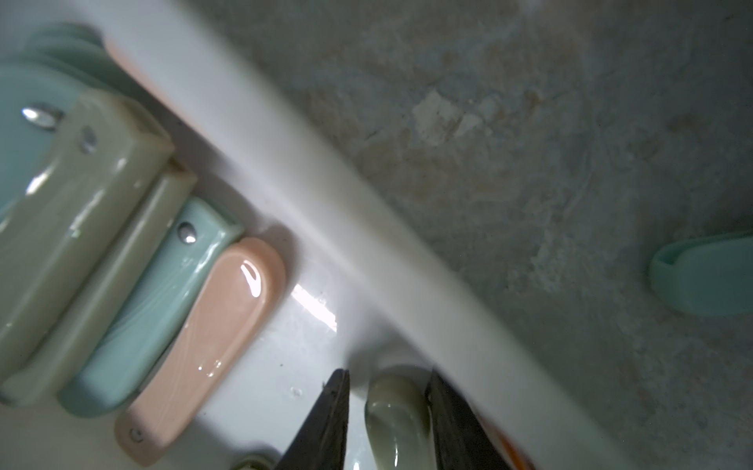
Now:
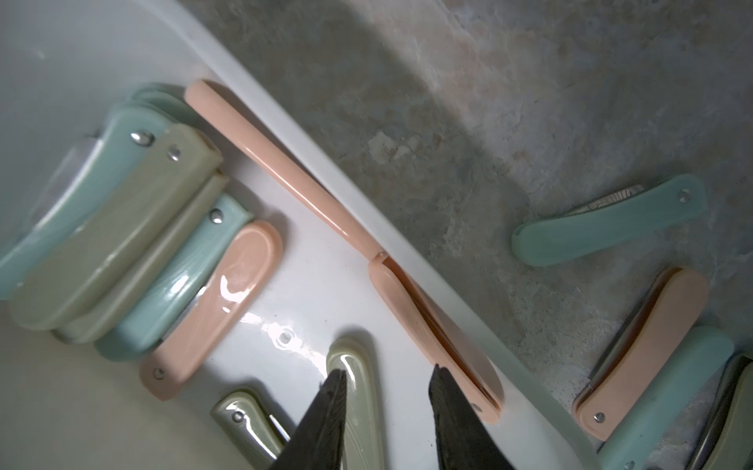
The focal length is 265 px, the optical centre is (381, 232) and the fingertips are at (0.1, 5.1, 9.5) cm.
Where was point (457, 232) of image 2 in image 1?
[555, 254]
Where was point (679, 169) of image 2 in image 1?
out of view
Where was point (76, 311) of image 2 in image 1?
[8, 367]
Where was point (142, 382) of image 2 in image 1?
[119, 443]
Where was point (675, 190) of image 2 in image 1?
out of view
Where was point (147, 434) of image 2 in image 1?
out of view
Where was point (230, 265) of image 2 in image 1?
[211, 303]
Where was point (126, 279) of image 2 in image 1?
[67, 324]
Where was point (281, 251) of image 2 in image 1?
[283, 281]
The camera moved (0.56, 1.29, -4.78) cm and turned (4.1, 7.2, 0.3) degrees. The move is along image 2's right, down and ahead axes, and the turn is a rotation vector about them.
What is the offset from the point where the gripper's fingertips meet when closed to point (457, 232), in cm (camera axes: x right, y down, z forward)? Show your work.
Match in image 1: (555, 254)
Lens distortion: small
Corrected for the turn = (555, 254) rotated by (-4.1, -7.2, -0.3) degrees = (512, 270)
Shift in x = 512 - 457 = 55 px
Pixels from centre = 512 - 381 = 131 px
Depth = (focal length · move right - pixels from centre · move ahead) / shift = (265 · 0.56 - 131 · (-4.78)) / 55 = (148.4 - (-626.18)) / 55 = 774.58 / 55 = 14.1 cm
Right of the camera = (x - centre x) · depth / focal length = (457 - 381) · 14.1 / 265 = 4.0 cm
Down from the camera = (y - centre y) · depth / focal length = (232 - 232) · 14.1 / 265 = 0.0 cm
From the fingertips = (right, down, depth) - fingertips = (4.0, 0.0, 14.1) - (0.1, 5.1, 9.5) = (3.9, -5.1, 4.6) cm
Between the fingers? no
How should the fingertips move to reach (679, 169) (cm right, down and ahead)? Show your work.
Match in image 1: out of view, so can't triangulate
Depth by eye ≈ 14.4 cm
Right of the camera ≈ 16.2 cm
Down from the camera ≈ -3.2 cm
From the fingertips = (right, down, depth) - fingertips = (16.2, -3.2, 14.4) - (0.1, 5.1, 9.5) = (16.1, -8.3, 4.9) cm
Between the fingers? no
